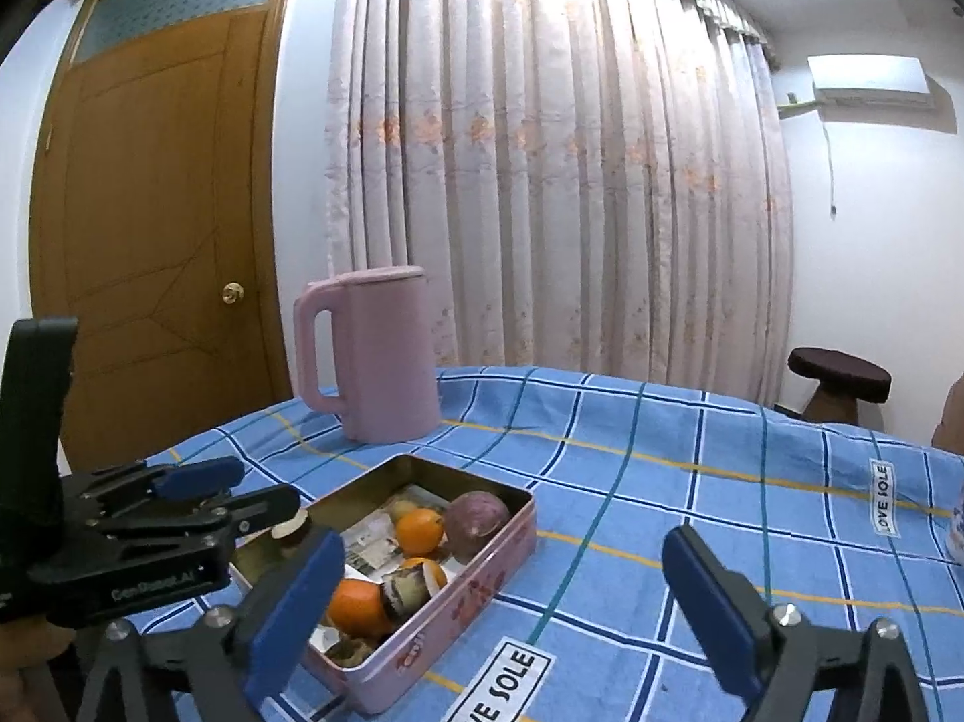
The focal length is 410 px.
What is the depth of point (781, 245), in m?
1.828
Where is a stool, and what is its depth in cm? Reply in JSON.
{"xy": [840, 374], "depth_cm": 143.4}
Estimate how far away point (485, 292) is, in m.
1.172
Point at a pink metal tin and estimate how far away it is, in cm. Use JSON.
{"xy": [445, 628], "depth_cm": 22.1}
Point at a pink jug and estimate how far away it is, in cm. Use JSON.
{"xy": [372, 354], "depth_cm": 47.8}
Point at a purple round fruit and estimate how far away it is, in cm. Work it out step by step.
Location: (475, 521)
Edge pixels: (444, 547), (495, 495)
Size in pixels = sqrt((495 - 444)^2 + (547 - 495)^2) = 73 px
Actual size ≈ 5.7 cm
Distance = focal length * actual size / size in pixels = 410 * 5.7 / 73 = 32.0 cm
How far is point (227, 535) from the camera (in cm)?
12.9
